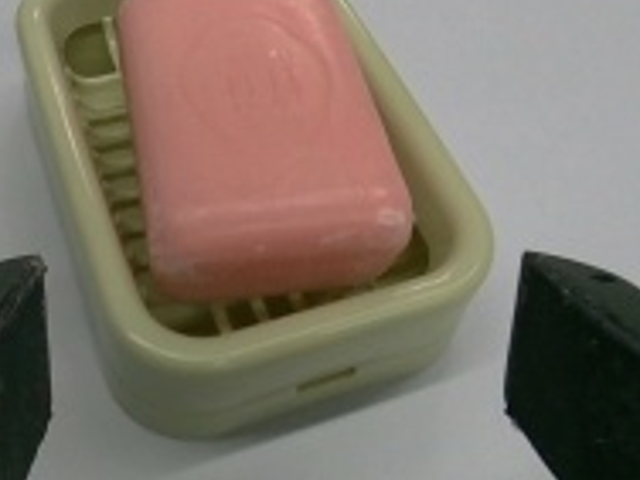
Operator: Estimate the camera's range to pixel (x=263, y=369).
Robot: Maybe 0.142 meters.
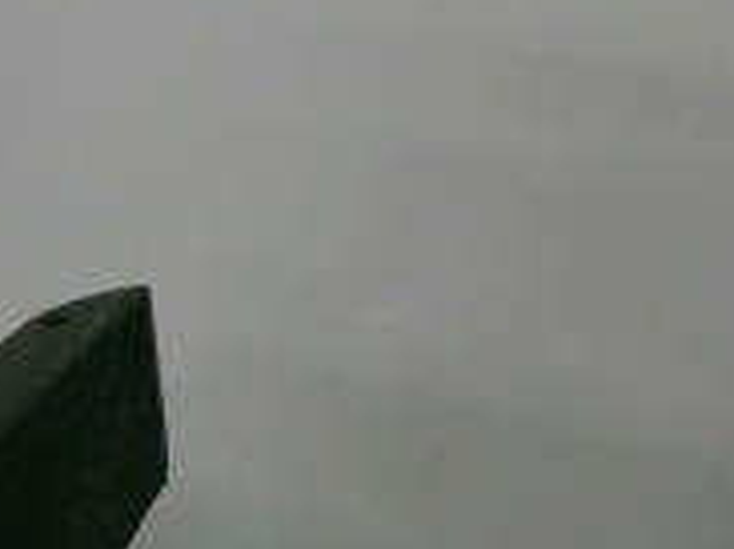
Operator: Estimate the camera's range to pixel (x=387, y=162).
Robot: Maybe 0.150 meters.
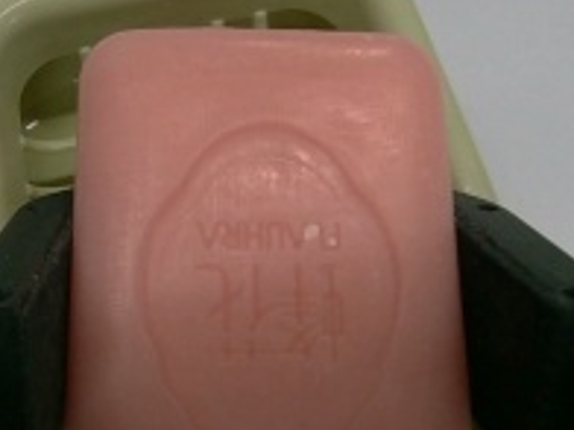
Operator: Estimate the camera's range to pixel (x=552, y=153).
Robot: Maybe 0.147 meters.
